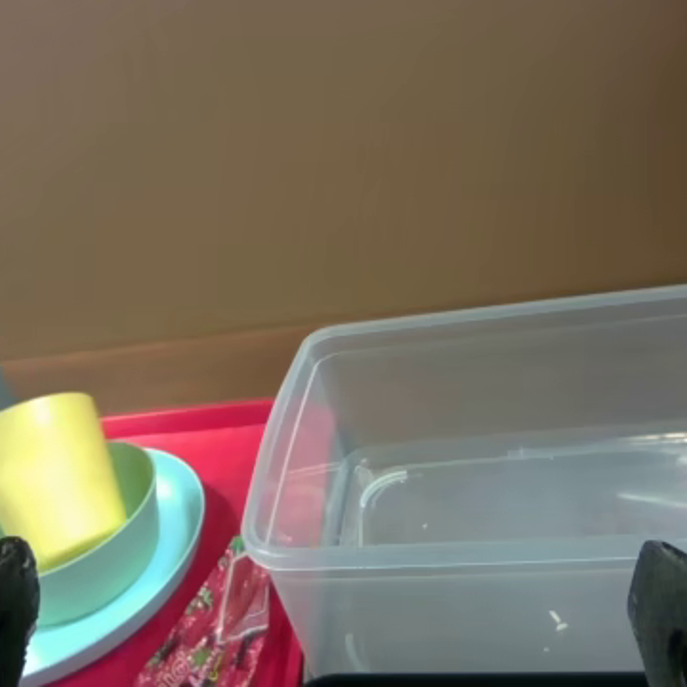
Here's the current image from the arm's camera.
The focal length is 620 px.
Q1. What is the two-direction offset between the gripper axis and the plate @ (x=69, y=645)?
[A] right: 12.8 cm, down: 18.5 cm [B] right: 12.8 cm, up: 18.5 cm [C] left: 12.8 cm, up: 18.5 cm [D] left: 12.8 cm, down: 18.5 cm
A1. D

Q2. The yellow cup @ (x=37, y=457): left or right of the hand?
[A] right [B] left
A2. B

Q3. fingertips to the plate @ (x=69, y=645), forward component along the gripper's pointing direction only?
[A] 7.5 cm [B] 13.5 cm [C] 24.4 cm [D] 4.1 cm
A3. B

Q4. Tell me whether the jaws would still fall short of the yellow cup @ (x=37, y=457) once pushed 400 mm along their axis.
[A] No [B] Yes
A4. A

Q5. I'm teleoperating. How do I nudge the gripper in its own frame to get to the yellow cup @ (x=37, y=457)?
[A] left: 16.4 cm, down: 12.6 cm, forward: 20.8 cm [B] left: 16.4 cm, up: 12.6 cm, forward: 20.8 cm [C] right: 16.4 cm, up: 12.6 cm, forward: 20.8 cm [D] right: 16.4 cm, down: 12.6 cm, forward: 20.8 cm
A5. A

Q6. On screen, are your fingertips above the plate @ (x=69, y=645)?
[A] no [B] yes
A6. B

